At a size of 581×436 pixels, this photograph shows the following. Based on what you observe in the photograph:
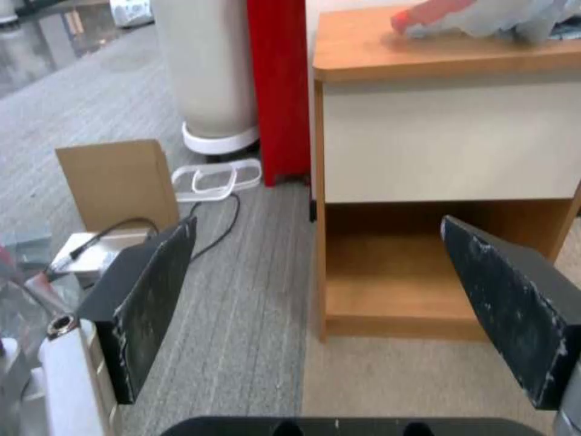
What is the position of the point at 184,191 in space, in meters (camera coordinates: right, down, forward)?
(-0.374, -0.069, 1.048)

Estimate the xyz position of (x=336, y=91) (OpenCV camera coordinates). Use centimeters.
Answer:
(6.1, -12.4, 38.9)

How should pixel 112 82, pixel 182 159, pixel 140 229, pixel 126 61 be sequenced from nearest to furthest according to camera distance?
pixel 140 229 < pixel 182 159 < pixel 112 82 < pixel 126 61

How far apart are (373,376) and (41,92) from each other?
2522 millimetres

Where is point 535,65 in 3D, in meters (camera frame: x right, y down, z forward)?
(0.287, -0.132, 0.341)

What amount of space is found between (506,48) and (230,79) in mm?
810

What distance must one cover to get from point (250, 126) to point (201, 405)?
0.756 metres

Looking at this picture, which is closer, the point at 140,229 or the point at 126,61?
the point at 140,229

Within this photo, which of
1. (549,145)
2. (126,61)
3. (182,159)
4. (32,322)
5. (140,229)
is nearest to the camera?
(549,145)

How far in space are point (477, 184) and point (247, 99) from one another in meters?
0.804

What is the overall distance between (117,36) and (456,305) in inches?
145.89

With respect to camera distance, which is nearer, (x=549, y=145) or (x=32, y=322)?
(x=549, y=145)

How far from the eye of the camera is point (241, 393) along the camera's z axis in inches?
22.72

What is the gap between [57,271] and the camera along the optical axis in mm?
775

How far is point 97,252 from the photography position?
818 millimetres

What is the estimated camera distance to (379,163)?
0.432 m

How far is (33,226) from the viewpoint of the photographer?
100.1cm

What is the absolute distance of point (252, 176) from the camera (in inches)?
42.45

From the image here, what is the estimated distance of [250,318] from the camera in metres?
0.690

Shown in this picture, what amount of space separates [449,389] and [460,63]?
1.437 feet

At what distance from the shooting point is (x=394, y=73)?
365mm

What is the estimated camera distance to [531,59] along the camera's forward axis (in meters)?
0.337

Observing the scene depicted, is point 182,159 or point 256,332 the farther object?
point 182,159
